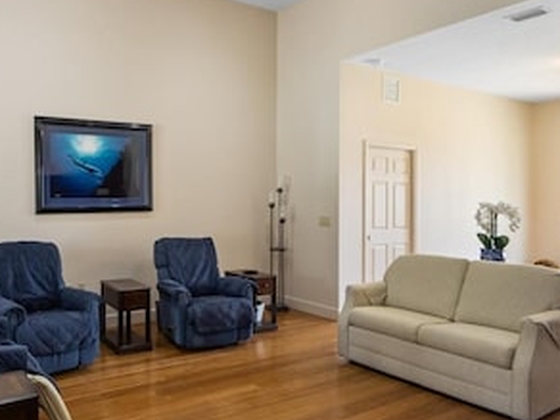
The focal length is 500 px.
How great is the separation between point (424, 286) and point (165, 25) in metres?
3.74

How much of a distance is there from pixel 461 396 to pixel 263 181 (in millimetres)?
3429

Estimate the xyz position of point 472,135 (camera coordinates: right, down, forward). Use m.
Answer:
(2.65, -1.10, 7.81)

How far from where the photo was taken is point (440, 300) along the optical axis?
427 centimetres

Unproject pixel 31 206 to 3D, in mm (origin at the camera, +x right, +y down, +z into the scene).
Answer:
(-2408, -37, 4415)

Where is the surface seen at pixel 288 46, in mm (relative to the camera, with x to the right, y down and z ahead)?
(45, -2054, 6307)

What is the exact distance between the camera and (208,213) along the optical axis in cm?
577

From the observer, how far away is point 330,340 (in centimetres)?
502

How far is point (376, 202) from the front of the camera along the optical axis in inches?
249

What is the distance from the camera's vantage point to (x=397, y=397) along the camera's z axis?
369cm

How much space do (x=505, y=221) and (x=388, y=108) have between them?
3008mm

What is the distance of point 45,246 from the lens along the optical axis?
13.6 ft

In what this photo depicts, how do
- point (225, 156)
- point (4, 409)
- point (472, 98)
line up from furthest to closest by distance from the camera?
1. point (472, 98)
2. point (225, 156)
3. point (4, 409)

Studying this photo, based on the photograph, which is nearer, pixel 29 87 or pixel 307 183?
pixel 29 87

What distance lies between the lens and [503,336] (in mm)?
3683

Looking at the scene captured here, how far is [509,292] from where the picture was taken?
3.98 metres

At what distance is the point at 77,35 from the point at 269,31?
2.58 meters

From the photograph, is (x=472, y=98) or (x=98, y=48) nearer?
(x=98, y=48)

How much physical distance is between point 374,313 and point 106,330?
8.39ft

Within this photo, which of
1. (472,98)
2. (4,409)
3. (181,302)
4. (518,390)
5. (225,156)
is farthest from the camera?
(472,98)

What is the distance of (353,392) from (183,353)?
1.50m

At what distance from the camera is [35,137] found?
4.40m
